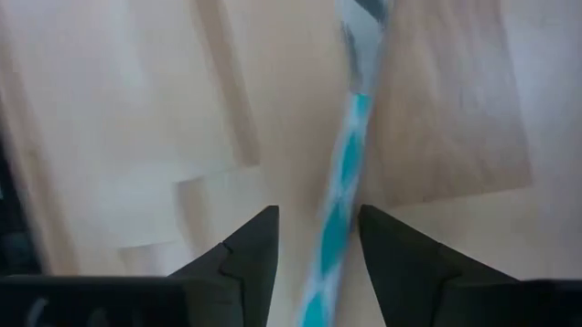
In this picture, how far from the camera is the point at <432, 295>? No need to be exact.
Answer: Approx. 6 cm.
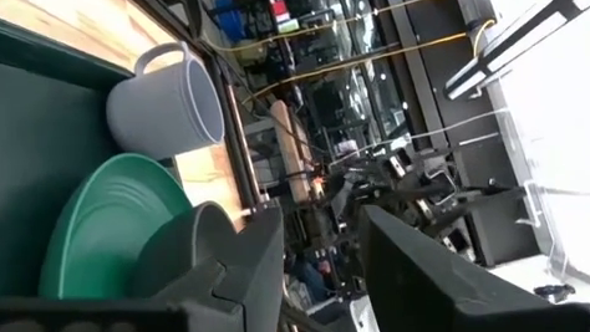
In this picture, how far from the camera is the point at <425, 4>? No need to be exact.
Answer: Approx. 463 cm.
